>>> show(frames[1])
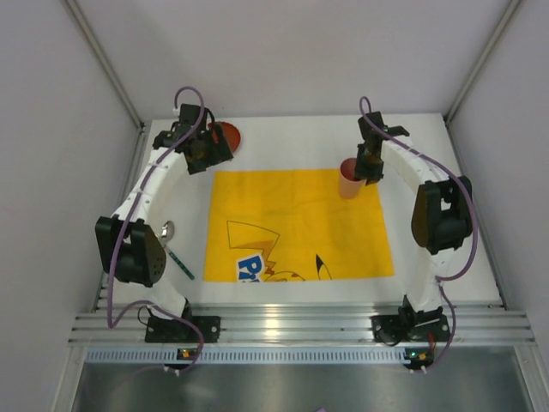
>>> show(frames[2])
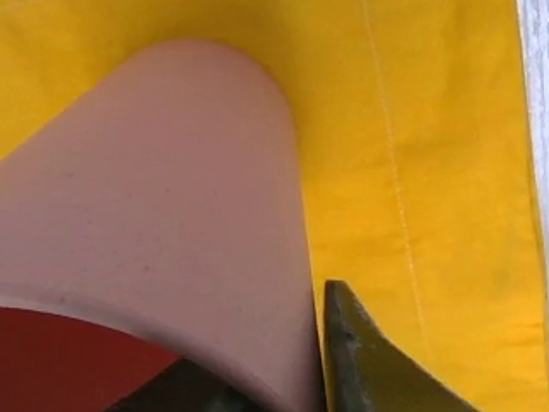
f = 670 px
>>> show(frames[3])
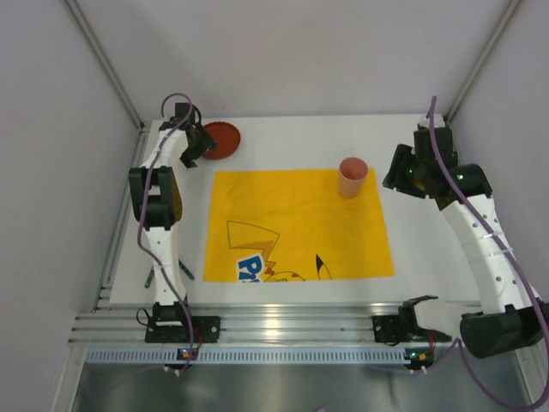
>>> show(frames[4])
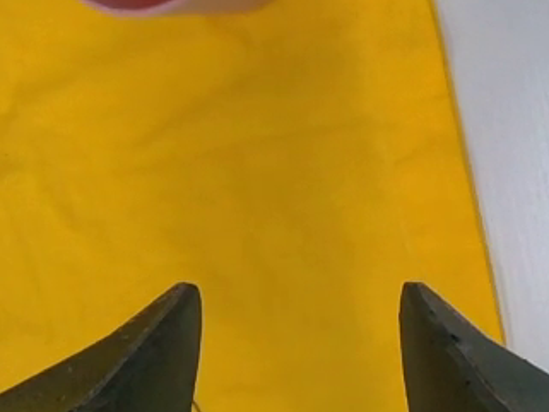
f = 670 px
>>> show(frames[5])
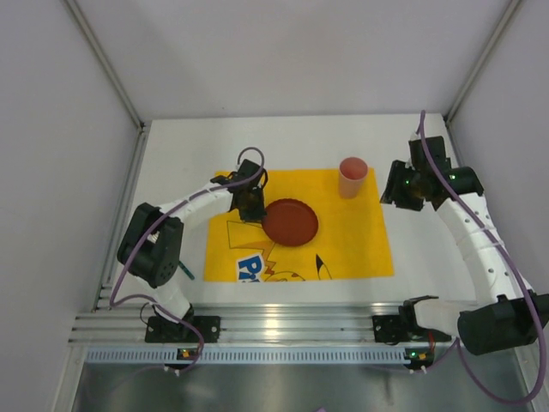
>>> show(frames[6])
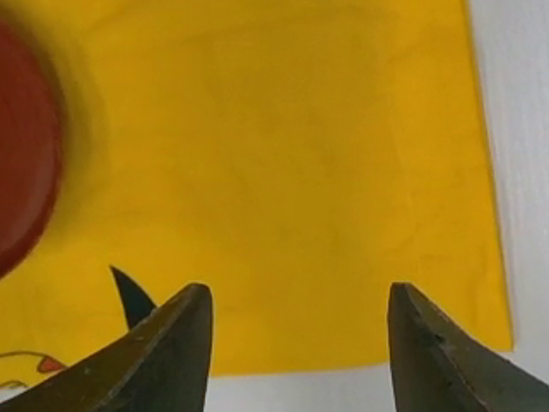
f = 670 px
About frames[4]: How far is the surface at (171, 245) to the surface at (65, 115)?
roughly 4.1 inches
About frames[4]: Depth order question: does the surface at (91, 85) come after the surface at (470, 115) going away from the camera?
yes
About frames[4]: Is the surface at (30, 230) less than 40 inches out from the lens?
yes
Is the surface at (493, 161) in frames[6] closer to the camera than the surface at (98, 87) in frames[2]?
no
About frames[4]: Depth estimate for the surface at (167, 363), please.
roughly 4.4 inches
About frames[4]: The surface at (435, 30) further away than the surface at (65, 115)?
no
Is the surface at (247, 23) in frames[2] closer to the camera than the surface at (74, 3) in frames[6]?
yes
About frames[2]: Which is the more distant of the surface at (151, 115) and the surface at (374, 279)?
the surface at (374, 279)
